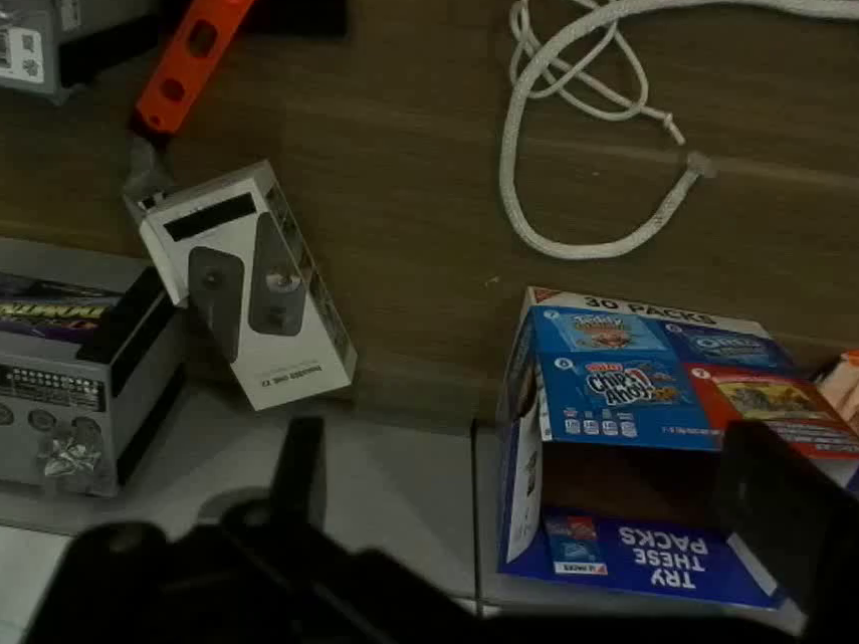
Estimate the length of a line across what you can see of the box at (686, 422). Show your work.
Physical size ≈ 27.3 cm
Opposite edges: (661, 593), (703, 313)
Apparent size = sqrt((703 - 661)^2 + (593 - 313)^2) = 283 px
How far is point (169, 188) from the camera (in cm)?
70.6
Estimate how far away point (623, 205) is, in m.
0.695
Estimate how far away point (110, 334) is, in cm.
62.5
